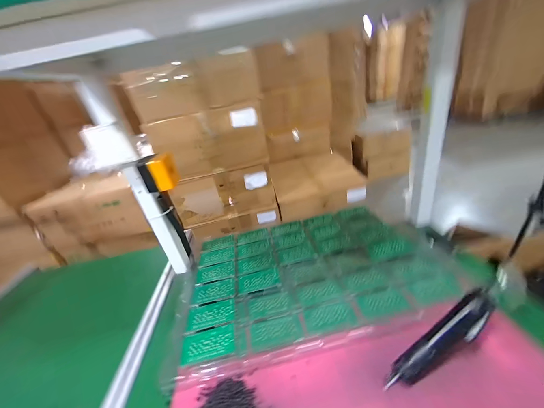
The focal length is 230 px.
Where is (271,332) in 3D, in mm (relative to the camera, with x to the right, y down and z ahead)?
(-2, 265, 472)

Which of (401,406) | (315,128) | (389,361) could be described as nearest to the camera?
(401,406)

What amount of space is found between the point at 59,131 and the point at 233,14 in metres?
1.333

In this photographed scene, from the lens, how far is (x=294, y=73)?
1509mm

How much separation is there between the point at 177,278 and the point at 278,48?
1424mm

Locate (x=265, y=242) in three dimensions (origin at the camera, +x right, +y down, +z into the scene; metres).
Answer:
(-0.021, 0.122, 0.732)

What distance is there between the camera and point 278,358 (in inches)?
16.94

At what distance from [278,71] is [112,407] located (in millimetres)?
1669

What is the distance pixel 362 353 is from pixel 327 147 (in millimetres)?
1572

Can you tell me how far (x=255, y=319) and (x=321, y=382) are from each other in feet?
0.562

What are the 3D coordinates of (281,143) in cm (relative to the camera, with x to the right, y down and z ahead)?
(6.9, -43.4, 164.5)

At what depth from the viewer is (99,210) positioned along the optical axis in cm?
110.8

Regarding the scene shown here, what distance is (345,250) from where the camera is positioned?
64.4 centimetres

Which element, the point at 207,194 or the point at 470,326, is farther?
the point at 207,194

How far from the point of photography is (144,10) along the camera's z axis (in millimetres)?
726

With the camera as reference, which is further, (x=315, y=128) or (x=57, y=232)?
(x=315, y=128)

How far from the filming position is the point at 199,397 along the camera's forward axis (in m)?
0.403

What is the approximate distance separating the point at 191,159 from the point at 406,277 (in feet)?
3.072

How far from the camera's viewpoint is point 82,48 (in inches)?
15.54

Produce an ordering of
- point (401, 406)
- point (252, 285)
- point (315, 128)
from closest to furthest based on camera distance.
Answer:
point (401, 406) < point (252, 285) < point (315, 128)

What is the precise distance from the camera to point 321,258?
632mm

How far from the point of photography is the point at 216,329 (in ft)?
1.594

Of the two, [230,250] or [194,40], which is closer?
[230,250]
